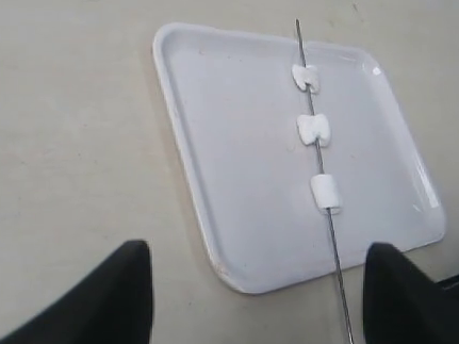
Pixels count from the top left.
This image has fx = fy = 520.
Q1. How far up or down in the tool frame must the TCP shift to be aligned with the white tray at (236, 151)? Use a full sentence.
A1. The up/down move of the end effector in its own frame that lines it up with the white tray at (236, 151) is 6.5 centimeters down.

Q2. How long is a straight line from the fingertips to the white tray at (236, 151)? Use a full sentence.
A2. The white tray at (236, 151) sits 24.5 centimeters from the gripper's fingertips.

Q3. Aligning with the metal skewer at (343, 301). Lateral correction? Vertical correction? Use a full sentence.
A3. You point straight at the metal skewer at (343, 301) after moving 5.9 centimeters right and 16.0 centimeters down.

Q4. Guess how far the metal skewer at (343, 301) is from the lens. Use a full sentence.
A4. Seen from the camera, the metal skewer at (343, 301) lies at a depth of 36.1 centimeters.

